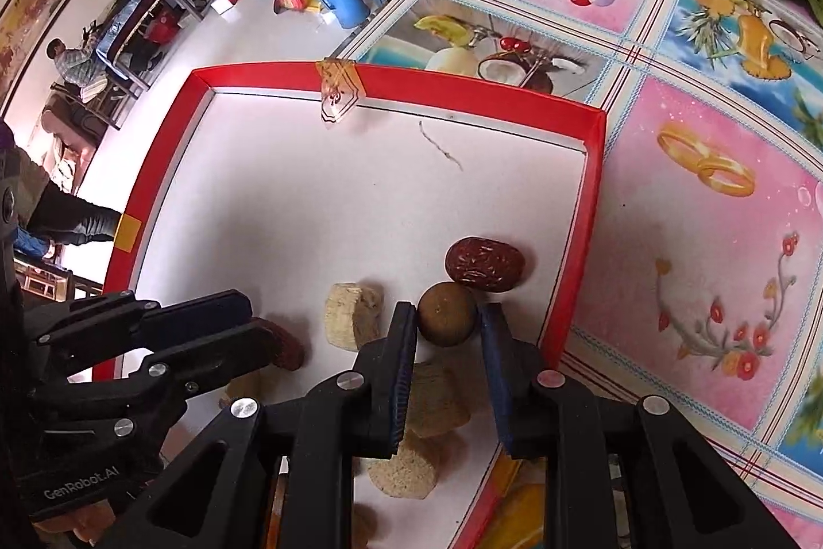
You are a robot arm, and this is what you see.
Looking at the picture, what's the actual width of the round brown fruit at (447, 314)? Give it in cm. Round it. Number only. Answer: 2
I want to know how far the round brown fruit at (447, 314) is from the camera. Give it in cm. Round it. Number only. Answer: 11
